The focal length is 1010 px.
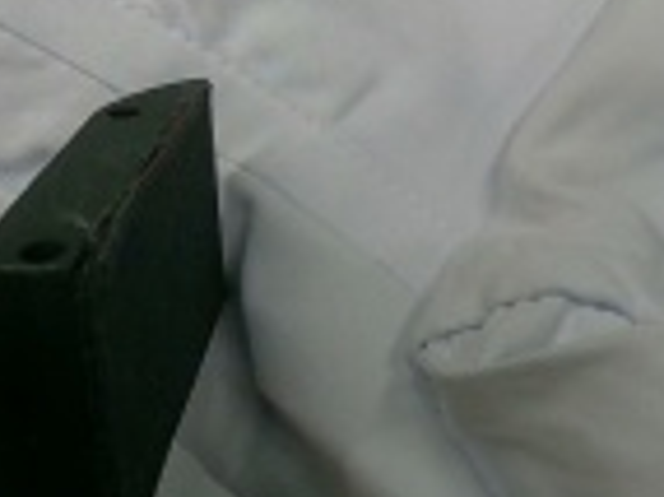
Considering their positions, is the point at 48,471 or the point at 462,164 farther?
the point at 462,164

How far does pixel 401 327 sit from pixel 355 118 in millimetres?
24

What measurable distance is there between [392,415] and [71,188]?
0.04 metres

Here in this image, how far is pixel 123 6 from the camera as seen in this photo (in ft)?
0.36

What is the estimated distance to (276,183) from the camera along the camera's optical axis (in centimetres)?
10.4

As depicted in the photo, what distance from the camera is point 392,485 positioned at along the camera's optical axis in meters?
0.09

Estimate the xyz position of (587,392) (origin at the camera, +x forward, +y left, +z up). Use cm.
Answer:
(8.9, -2.3, -1.3)

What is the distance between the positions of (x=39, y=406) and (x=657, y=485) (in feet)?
0.17

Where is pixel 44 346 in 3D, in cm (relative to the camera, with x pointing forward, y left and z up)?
(7.1, 1.9, -0.6)

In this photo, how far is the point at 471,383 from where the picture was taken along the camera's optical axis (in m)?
0.09

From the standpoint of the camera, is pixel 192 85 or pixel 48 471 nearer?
pixel 48 471

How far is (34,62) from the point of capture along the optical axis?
0.348ft

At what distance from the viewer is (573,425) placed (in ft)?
0.29

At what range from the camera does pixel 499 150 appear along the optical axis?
105 millimetres

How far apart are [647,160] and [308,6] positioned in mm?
41

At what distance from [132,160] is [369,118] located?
3.2cm

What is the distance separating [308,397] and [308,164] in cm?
2.5

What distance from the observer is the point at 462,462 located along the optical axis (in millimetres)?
91

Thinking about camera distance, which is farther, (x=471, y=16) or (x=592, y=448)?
(x=471, y=16)

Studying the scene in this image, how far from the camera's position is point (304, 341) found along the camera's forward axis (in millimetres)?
97

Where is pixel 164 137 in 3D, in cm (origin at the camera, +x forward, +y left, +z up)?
(8.7, 1.4, 1.0)
